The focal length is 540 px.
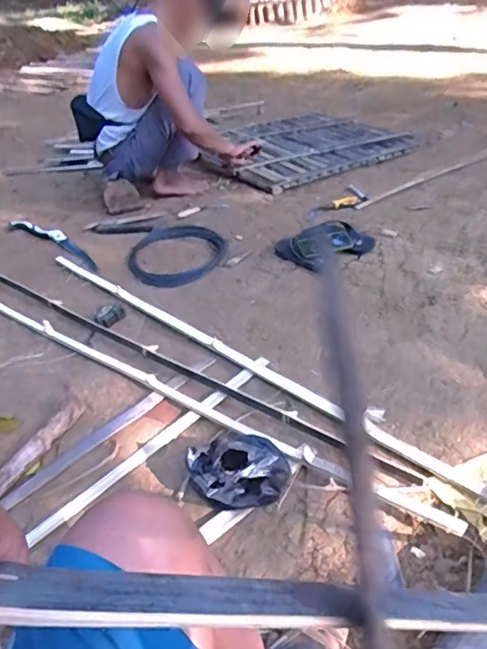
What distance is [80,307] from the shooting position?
1647 millimetres

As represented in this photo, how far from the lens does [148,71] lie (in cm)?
187.0

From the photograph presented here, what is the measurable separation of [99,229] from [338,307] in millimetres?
965

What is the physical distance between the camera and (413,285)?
154.9 cm

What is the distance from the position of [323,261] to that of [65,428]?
90.3 cm

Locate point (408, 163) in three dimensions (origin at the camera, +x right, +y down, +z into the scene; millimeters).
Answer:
(691, -669, 2356)

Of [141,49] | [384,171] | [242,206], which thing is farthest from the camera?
[384,171]

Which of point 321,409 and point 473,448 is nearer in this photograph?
point 473,448

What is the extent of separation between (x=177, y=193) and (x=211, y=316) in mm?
880

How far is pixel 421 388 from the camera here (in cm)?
119.9

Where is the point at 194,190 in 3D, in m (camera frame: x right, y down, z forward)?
(-0.195, -0.530, 2.212)

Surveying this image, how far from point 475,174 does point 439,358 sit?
1.24m

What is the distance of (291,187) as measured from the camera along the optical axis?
2180 millimetres

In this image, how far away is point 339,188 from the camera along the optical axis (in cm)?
218.3

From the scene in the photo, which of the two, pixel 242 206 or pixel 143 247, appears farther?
pixel 242 206

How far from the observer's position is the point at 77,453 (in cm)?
115.6

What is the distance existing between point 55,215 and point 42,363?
0.90 m

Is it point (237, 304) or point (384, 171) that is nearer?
point (237, 304)

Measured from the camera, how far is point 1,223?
7.284 feet

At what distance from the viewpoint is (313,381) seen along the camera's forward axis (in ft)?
4.14

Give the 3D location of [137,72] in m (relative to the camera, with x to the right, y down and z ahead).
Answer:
(-0.355, -0.837, 1.882)

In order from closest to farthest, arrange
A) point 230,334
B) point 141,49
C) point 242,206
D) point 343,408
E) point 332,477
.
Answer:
point 332,477 → point 343,408 → point 230,334 → point 141,49 → point 242,206

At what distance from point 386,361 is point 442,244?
2.046ft
